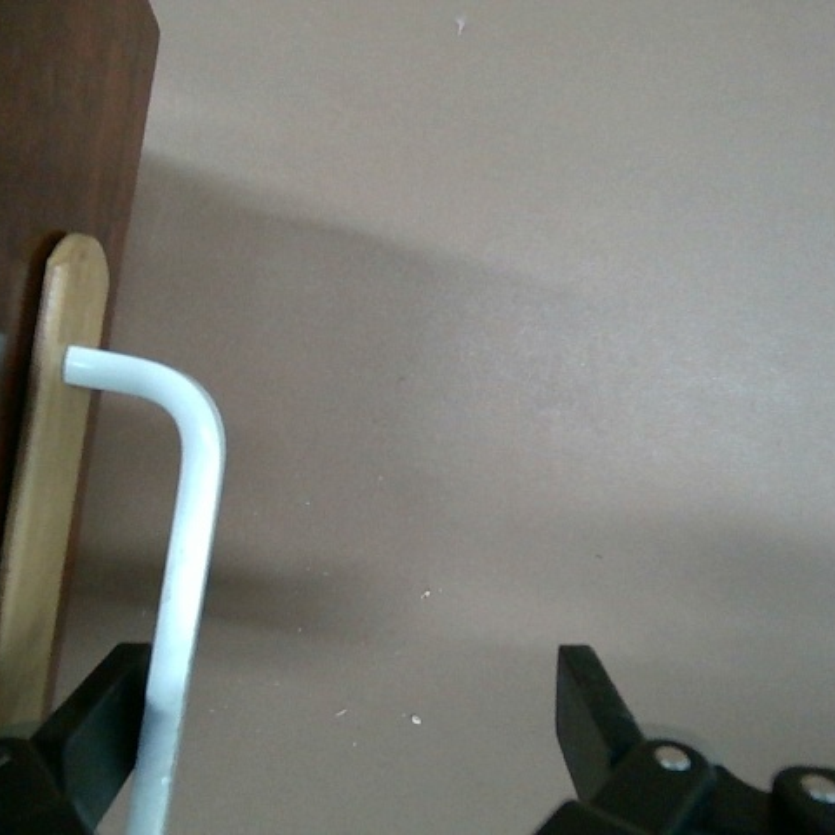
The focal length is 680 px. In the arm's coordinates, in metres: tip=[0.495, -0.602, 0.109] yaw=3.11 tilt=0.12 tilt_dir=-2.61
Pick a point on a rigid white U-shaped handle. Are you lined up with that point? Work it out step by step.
Rigid white U-shaped handle: pixel (91, 369)
Spot straight below the gripper: (347, 566)
Error right in the image ≈ -0.049 m
Error up in the image ≈ 0.074 m
Image right, in the arm's axes = (cos(yaw), sin(yaw)) = (cos(3.11), sin(3.11)) = (-1.000, 0.032)
Image up, in the arm's axes = (-sin(yaw), cos(yaw)) = (-0.032, -1.000)
Move = error right × image right + error up × image up = -0.049 × (-1.000, 0.032) + 0.074 × (-0.032, -1.000) = (0.047, -0.076) m
Target = tip + move = (0.495, -0.602) + (0.047, -0.076) = (0.542, -0.678) m
Distance to move = √(0.047² + (-0.076)²) = 0.089 m
Lined up (within 0.02 m)? 0.089 ≥ 0.02, so no
